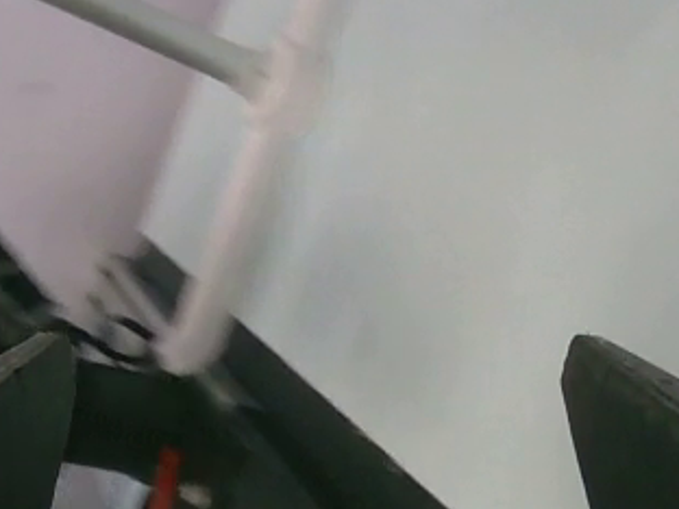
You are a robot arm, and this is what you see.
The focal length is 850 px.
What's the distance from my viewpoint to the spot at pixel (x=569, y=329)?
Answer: approximately 28.5 centimetres
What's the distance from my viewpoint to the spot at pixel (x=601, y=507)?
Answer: approximately 13.4 centimetres
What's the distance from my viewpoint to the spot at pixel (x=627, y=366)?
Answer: approximately 12.8 centimetres
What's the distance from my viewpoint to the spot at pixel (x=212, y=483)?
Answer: approximately 46.6 centimetres
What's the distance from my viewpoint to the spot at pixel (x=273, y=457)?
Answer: approximately 42.6 centimetres
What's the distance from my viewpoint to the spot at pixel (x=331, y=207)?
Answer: approximately 45.5 centimetres
